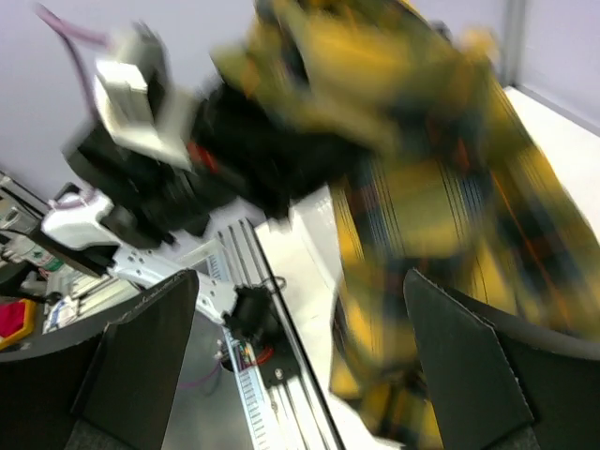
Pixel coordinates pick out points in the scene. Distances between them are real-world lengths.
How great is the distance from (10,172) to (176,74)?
337 mm

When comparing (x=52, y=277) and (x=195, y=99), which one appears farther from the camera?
(x=52, y=277)

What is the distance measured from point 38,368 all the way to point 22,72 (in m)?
0.67

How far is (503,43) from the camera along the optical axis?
0.82 m

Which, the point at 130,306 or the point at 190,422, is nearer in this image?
the point at 130,306

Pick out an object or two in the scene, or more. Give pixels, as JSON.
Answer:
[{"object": "plaid shirt", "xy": [422, 169]}]

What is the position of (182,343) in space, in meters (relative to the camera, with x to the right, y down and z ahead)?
(-0.043, 0.041, 0.130)

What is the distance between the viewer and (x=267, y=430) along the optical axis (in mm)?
607

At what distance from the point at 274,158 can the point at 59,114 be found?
0.53m

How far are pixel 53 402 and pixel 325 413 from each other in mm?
600

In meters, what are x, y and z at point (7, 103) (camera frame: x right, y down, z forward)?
(-0.463, -0.196, 0.567)

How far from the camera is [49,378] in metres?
0.06

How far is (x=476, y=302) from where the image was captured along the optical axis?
0.10 metres

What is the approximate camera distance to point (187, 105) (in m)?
0.24

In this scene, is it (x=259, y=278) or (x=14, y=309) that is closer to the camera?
(x=259, y=278)

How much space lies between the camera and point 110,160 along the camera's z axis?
10.61 inches

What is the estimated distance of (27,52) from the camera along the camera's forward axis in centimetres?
53.4

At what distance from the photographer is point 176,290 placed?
4.92 inches
